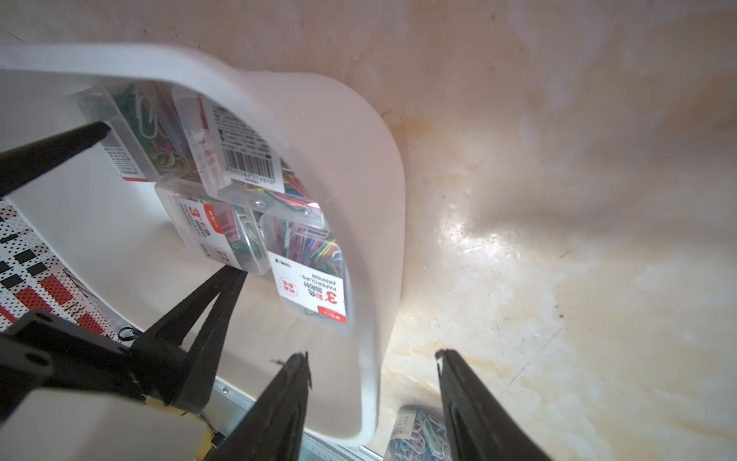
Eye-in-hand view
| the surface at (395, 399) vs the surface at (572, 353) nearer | the surface at (572, 353) |
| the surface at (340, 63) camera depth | 4 inches |
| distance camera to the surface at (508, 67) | 3 inches |
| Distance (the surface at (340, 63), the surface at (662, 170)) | 5 inches |
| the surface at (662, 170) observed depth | 3 inches |
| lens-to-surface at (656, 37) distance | 3 inches |
